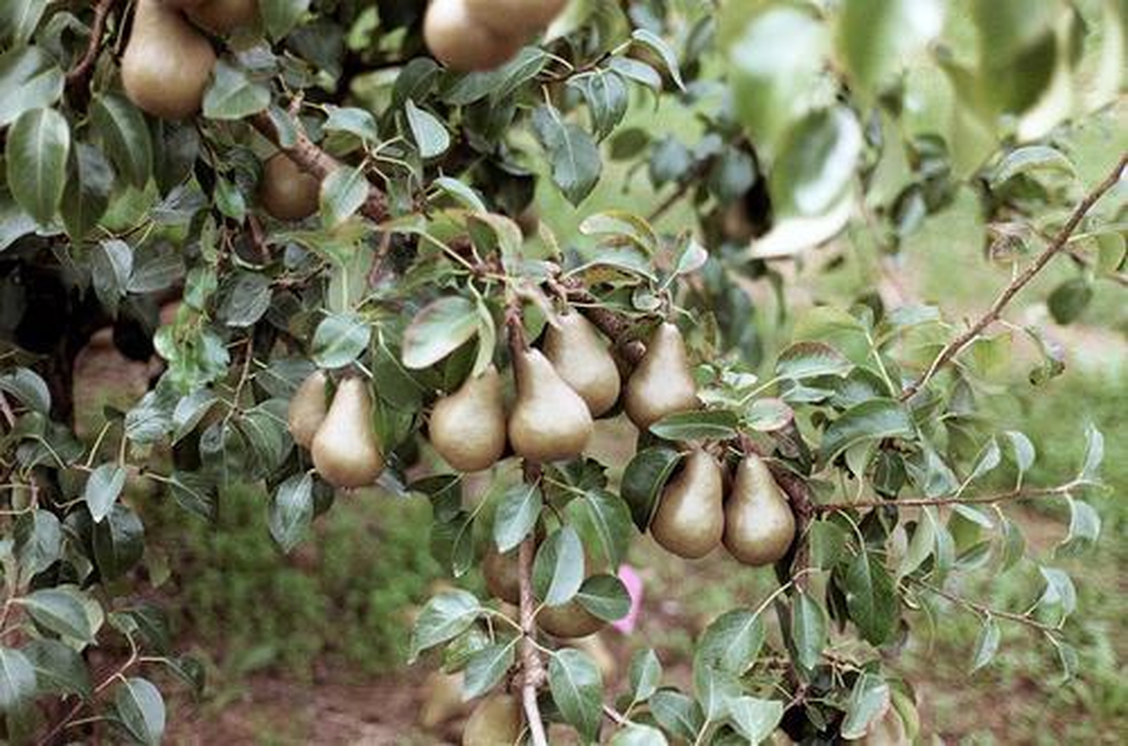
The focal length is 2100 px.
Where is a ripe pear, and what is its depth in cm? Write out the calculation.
Pixel: (756, 514)
Opposite edges: (752, 454), (761, 564)
Apparent span = √((761 − 752)² + (564 − 454)²) = 110 px
True span ≈ 9.3 cm
Depth = focal length × true span ÷ apparent span = 2100 × 9.3 ÷ 110 = 177.5 cm
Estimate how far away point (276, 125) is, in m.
1.77
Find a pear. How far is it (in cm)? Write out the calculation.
Pixel: (691, 508)
Opposite edges: (680, 555), (705, 451)
Apparent span = √((705 − 680)² + (555 − 451)²) = 107 px
True span ≈ 8.9 cm
Depth = focal length × true span ÷ apparent span = 2100 × 8.9 ÷ 107 = 174.7 cm
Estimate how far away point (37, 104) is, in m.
1.55
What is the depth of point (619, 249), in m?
1.78
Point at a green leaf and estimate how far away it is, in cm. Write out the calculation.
Pixel: (865, 427)
Opposite edges: (820, 447), (903, 411)
Apparent span = √((903 − 820)² + (447 − 411)²) = 90 px
True span ≈ 7.5 cm
Depth = focal length × true span ÷ apparent span = 2100 × 7.5 ÷ 90 = 175.0 cm
